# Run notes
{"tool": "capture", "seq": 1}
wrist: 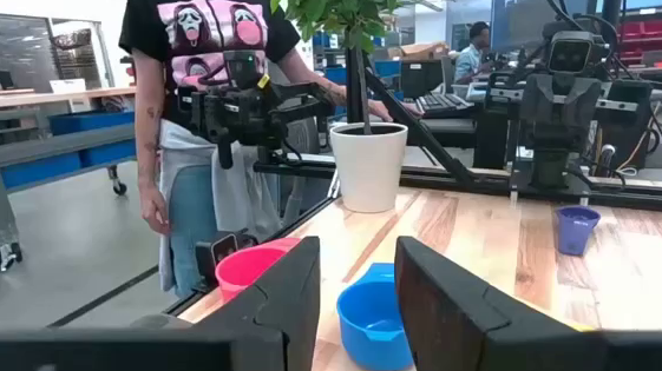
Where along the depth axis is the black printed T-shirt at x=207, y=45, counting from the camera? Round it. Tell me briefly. It's roughly 87 centimetres from the lens.
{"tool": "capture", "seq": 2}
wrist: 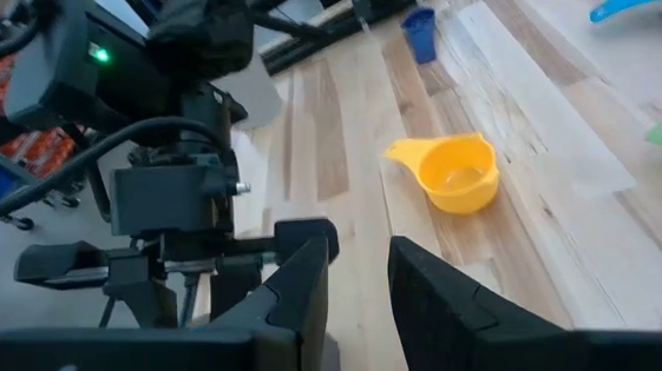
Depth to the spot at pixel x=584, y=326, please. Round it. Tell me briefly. 28 centimetres.
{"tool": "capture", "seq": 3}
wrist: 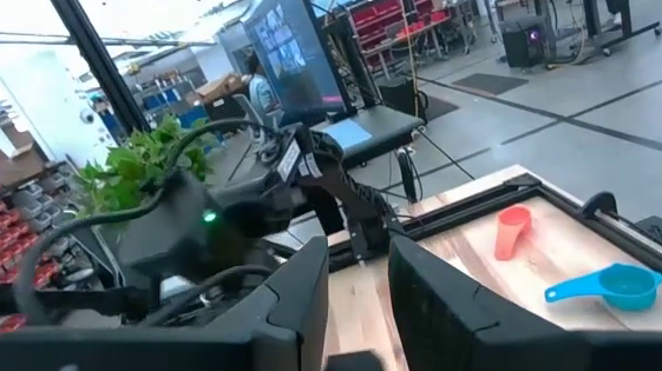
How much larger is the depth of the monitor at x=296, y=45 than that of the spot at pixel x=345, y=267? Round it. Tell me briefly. By about 30 centimetres.
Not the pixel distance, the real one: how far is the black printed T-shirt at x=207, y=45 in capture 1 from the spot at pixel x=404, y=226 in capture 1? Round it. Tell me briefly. 62 centimetres
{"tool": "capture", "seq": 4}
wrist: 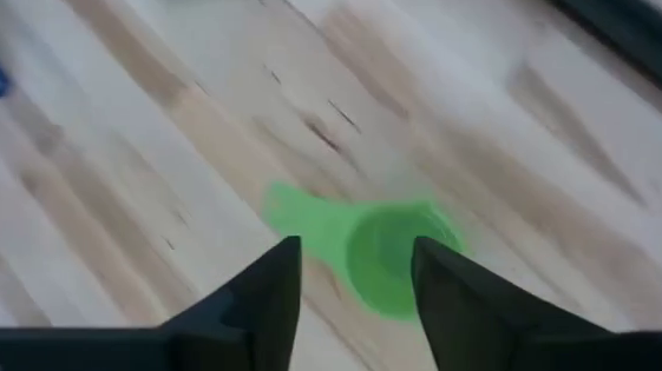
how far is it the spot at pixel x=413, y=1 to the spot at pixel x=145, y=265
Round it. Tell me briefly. About 30 centimetres.
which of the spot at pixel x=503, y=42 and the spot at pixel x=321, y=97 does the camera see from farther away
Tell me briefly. The spot at pixel x=321, y=97 is the more distant one.
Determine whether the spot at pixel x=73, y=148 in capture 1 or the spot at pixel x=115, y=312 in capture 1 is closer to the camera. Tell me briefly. It's the spot at pixel x=115, y=312 in capture 1.
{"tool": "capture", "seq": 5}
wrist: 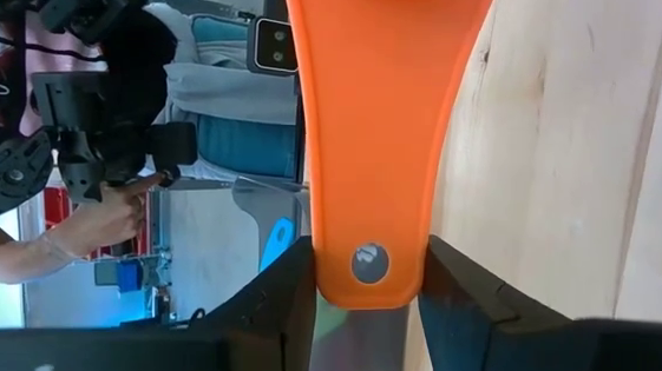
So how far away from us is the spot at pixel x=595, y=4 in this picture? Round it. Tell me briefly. It's 16 centimetres away.
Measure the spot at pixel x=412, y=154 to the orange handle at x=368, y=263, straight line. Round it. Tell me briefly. 3 centimetres
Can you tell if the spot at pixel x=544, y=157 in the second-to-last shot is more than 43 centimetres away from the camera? No.
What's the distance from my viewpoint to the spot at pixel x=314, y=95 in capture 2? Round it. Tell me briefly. 68 centimetres, roughly.
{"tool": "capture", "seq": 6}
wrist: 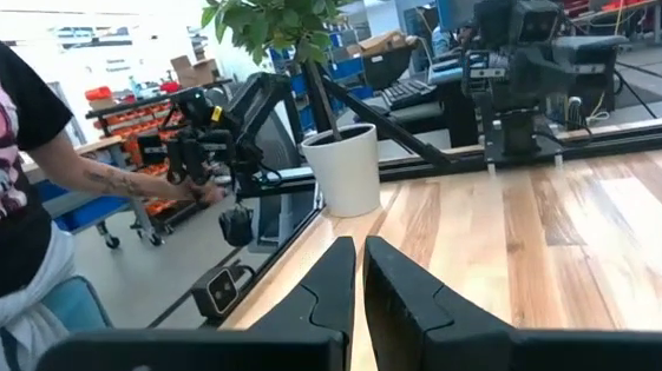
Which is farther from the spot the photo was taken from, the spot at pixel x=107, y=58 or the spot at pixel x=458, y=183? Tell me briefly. The spot at pixel x=107, y=58, it's more distant.
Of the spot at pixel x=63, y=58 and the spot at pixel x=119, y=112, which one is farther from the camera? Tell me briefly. the spot at pixel x=63, y=58
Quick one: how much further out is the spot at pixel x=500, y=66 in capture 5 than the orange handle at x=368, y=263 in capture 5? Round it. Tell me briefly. That's about 11 centimetres.
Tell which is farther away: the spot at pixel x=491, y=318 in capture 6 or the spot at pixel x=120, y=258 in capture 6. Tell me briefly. That would be the spot at pixel x=120, y=258 in capture 6.
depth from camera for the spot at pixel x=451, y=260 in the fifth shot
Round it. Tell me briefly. Close to 9 centimetres.
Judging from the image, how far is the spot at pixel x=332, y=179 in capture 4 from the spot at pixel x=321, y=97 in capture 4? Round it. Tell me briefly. Roughly 6 centimetres.
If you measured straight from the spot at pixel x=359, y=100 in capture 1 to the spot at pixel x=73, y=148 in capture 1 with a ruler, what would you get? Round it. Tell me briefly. roughly 239 centimetres
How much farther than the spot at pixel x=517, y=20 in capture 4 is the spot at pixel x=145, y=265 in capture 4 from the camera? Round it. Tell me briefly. I'd say 11 centimetres.
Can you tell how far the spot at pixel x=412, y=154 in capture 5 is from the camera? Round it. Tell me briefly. Around 9 centimetres.
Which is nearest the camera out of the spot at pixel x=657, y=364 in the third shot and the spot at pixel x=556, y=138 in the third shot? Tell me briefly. The spot at pixel x=657, y=364 in the third shot is nearer the lens.
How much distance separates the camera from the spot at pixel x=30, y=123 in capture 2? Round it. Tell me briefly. It's roughly 20 centimetres from the lens.
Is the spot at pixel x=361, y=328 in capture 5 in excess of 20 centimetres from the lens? Yes.
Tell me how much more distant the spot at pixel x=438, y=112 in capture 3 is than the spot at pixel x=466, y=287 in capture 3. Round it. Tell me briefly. By about 477 centimetres.
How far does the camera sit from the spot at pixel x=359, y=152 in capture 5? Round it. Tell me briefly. Depth: 9 centimetres.
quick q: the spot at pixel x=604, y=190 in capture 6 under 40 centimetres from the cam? No.
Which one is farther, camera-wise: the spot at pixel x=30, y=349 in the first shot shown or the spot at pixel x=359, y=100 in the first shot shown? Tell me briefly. The spot at pixel x=359, y=100 in the first shot shown, it's more distant.
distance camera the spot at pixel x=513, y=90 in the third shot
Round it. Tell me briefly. Approximately 453 centimetres.
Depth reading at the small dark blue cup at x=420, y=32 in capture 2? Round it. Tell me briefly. The depth is 60 centimetres.
